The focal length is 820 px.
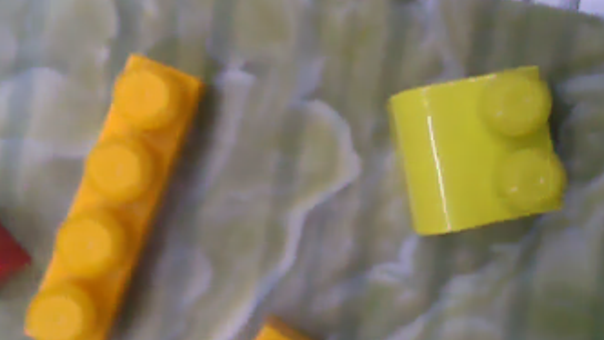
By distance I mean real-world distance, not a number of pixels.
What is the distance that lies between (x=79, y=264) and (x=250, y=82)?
0.353ft

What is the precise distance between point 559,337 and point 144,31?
0.234m

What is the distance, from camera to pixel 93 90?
37.4cm

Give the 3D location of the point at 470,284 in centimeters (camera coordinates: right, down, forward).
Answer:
(7.8, 5.3, 37.2)

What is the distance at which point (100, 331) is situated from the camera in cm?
34.1

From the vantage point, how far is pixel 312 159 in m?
0.374

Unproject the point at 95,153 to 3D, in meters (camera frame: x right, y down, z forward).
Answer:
(-0.082, -0.006, 0.339)

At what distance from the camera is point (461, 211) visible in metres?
0.337

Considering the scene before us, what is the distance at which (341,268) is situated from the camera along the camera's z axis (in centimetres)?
37.3

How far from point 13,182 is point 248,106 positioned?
10.7 centimetres

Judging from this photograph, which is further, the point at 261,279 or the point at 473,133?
the point at 261,279

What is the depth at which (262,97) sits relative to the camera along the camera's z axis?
0.374 m

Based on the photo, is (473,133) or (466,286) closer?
(473,133)

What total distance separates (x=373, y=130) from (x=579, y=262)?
4.49 inches

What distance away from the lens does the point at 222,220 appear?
14.73 inches

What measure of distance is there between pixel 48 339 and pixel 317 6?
181 millimetres

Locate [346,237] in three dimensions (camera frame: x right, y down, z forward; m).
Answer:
(0.020, 0.031, 0.373)

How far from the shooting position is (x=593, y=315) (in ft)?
1.217

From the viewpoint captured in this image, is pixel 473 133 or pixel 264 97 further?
pixel 264 97

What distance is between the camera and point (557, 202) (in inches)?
12.51

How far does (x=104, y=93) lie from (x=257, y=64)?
0.224 feet
